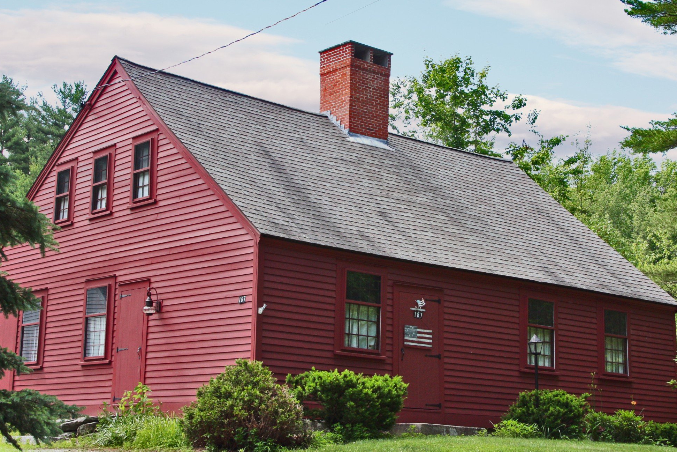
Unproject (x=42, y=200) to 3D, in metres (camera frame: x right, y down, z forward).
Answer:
(-6.63, -0.57, 19.94)

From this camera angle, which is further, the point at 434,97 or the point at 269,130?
the point at 434,97

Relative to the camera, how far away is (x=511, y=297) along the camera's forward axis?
58.4 ft

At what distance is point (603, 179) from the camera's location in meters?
53.4

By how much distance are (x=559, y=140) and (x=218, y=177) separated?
25498 millimetres

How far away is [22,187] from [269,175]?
1140 inches

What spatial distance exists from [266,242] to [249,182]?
5.66 ft

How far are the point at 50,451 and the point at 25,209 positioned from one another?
24.5 ft

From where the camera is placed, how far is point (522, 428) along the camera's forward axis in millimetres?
15606

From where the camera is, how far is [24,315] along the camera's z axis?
19.7 m

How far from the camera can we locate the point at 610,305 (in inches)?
773

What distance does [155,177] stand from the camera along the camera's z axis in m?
16.6

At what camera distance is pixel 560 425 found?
52.9 ft

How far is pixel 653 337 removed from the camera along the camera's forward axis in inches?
808

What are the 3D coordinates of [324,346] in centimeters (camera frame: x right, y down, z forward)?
(-24, 204, 1491)

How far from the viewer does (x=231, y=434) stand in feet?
40.2

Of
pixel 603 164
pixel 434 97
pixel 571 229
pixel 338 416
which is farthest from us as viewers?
pixel 603 164

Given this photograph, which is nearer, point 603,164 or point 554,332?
point 554,332

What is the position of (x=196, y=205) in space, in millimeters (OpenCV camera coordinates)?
(-2493, -358, 15551)

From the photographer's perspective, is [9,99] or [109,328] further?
[109,328]

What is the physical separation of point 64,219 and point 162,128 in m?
3.87

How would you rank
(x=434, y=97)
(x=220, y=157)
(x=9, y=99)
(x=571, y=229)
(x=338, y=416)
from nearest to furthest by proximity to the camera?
(x=9, y=99), (x=338, y=416), (x=220, y=157), (x=571, y=229), (x=434, y=97)

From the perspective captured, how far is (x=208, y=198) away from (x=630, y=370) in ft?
35.0
